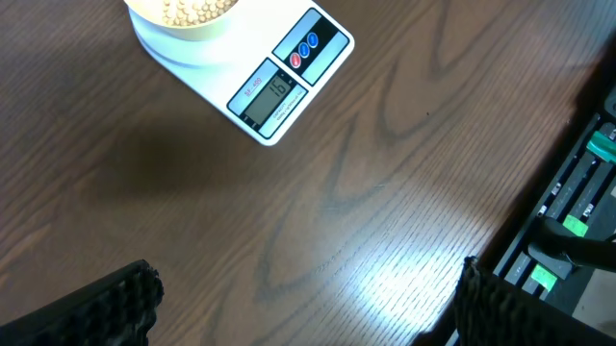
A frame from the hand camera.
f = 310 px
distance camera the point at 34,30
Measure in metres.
0.335 metres
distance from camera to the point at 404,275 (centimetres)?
32.7 centimetres
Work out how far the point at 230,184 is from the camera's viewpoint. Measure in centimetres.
32.8 centimetres
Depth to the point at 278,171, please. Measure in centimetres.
33.2 centimetres
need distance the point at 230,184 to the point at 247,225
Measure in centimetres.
4.7 centimetres
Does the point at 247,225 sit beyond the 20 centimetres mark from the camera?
yes
